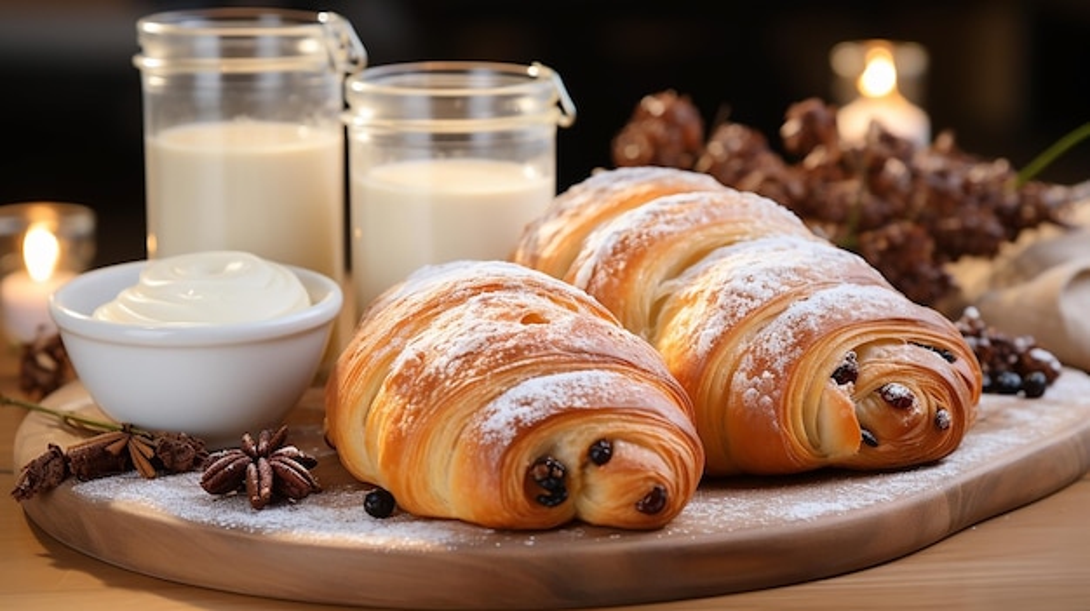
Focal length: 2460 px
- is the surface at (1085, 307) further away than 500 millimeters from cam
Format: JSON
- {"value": true}
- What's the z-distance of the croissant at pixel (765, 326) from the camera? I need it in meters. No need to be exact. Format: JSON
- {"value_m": 0.68}
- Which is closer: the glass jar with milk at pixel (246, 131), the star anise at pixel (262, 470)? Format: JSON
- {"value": "star anise"}
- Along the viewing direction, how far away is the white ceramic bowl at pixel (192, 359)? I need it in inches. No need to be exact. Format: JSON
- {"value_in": 28}
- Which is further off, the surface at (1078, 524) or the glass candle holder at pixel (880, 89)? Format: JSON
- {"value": "glass candle holder at pixel (880, 89)"}
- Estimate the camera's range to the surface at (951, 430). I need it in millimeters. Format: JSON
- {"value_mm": 687}
